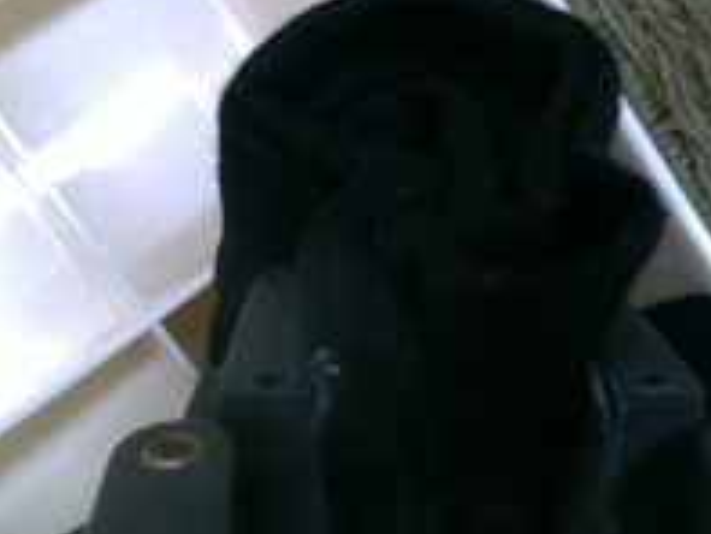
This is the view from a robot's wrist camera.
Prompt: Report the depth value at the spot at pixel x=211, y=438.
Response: Roughly 71 millimeters.

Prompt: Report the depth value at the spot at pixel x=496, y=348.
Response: Roughly 77 millimeters.

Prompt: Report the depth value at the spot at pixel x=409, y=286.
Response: Roughly 81 millimeters.

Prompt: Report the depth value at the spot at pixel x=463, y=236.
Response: Roughly 76 millimeters.

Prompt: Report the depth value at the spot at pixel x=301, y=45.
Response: Roughly 90 millimeters.

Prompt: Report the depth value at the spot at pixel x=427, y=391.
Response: Roughly 80 millimeters.

